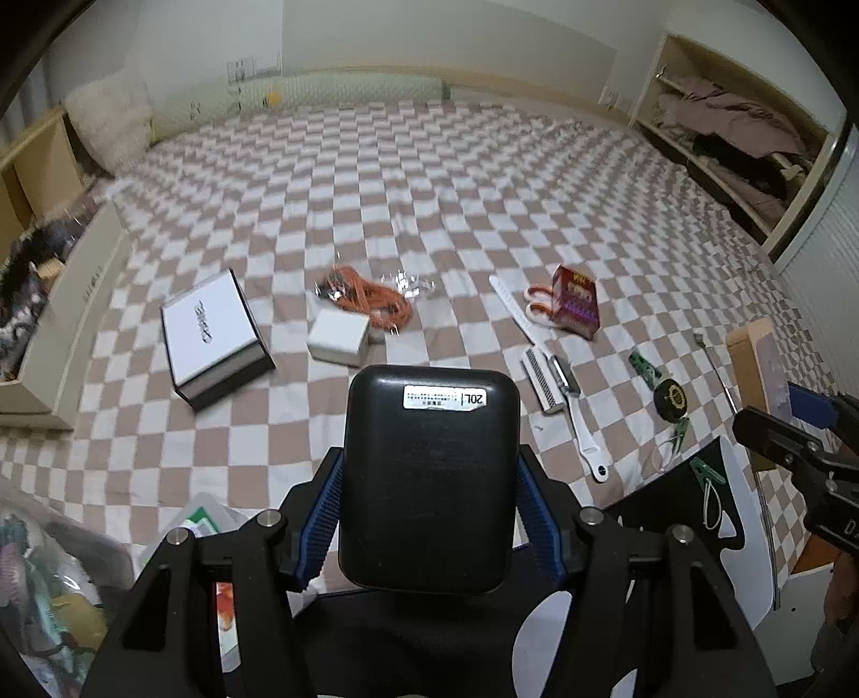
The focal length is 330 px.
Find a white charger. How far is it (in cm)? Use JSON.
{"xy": [339, 343], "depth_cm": 28.9}
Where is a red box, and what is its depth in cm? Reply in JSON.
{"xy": [577, 300], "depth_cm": 34.7}
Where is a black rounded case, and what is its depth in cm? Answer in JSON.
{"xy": [430, 472], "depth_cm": 9.8}
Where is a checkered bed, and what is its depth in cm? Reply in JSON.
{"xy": [430, 188], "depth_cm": 47.5}
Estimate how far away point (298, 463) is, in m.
0.250
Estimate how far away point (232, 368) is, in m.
0.255
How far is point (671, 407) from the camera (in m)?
0.294
